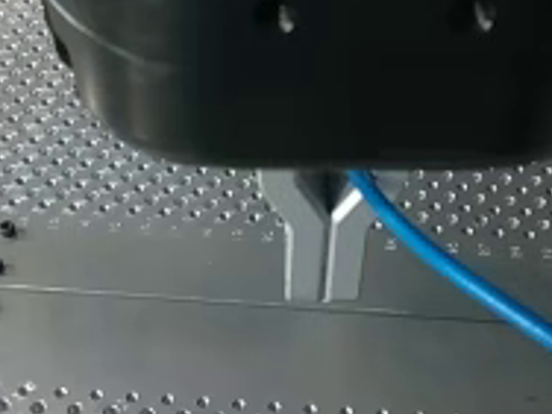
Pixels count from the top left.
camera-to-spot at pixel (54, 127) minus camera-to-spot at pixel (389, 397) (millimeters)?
About 138 mm further away.
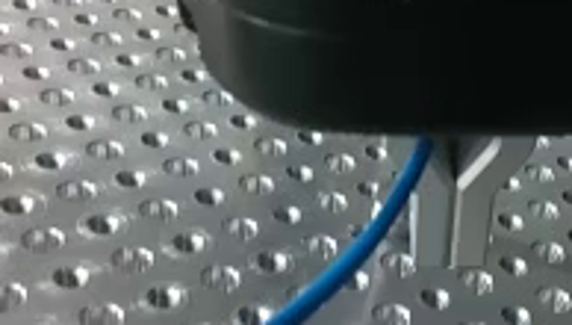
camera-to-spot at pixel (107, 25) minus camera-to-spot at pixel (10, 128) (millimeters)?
About 57 mm further away.
